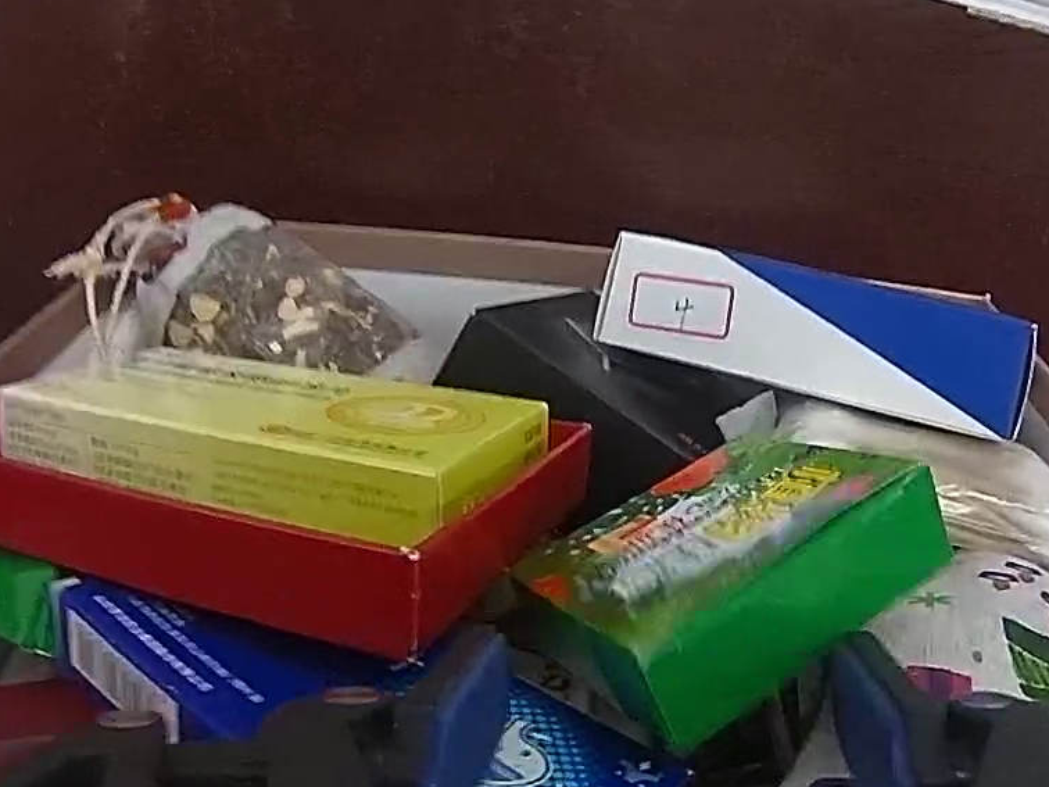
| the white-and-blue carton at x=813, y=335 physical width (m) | 0.032 |
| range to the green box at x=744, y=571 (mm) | 149 |
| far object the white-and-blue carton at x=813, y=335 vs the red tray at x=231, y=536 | white-and-blue carton |
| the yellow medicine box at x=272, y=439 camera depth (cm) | 18.7 |
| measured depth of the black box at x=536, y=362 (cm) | 25.4 |
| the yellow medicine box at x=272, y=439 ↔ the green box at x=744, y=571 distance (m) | 0.096 |
